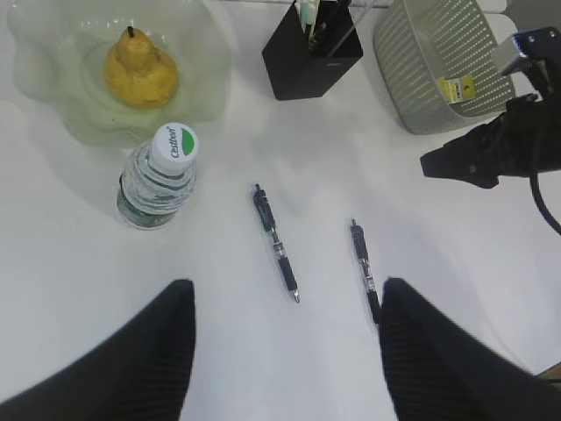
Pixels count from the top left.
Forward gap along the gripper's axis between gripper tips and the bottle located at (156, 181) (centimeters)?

21.5

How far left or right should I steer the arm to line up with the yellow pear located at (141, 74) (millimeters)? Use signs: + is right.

-146

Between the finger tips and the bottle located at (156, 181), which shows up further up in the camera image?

the bottle located at (156, 181)

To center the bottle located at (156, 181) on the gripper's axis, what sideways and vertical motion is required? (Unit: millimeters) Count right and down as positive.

-101, 37

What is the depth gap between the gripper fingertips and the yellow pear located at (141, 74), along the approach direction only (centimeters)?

34.9

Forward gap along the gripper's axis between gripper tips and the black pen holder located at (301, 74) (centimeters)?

42.9

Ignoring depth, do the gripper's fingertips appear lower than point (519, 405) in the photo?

no

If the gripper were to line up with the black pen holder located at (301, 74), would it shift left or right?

right

